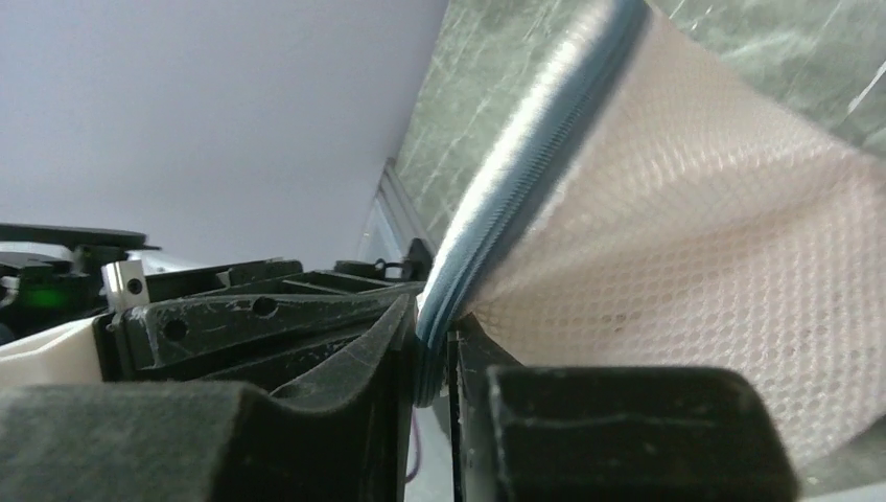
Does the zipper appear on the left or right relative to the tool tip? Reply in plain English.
Relative to my fingers, the zipper is on my right.
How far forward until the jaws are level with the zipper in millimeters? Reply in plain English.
The zipper lies ahead of the gripper tips, along the gripper axis, by 6 millimetres.
